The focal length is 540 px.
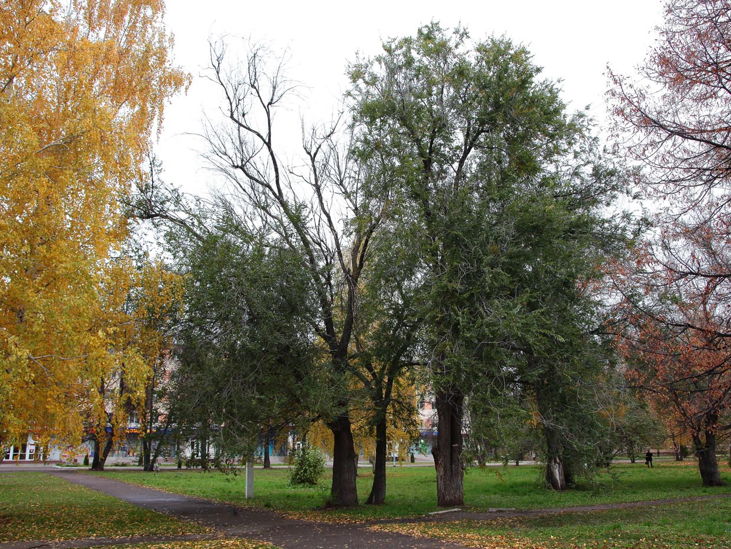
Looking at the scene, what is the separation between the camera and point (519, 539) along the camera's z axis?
33.3 ft

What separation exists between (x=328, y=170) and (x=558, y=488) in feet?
52.1

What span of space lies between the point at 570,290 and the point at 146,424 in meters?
11.0

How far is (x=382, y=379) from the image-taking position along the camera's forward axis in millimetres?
15547

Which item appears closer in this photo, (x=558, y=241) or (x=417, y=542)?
(x=417, y=542)

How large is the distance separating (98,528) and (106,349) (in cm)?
537

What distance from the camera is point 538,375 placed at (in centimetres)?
1257

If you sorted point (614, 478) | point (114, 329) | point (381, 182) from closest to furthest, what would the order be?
point (114, 329) < point (614, 478) < point (381, 182)

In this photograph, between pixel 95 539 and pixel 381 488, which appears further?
pixel 381 488

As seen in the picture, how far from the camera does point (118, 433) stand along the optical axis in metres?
12.3

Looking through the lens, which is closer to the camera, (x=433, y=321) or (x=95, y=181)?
(x=95, y=181)

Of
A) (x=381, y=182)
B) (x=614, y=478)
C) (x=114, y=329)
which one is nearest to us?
(x=114, y=329)

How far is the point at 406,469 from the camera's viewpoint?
131 feet

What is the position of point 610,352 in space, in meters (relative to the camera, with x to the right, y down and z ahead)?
(5.89, 1.87, 13.05)

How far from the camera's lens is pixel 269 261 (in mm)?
14071

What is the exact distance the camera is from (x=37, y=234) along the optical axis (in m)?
9.25

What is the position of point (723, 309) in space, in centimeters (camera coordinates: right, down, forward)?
(577, 57, 876)

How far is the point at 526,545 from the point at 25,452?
5152 centimetres

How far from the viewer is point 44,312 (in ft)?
26.7

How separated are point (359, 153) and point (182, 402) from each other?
812cm

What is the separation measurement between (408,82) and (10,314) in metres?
11.4

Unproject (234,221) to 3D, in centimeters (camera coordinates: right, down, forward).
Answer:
(-365, -148, 1516)

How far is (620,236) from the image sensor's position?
1538 centimetres
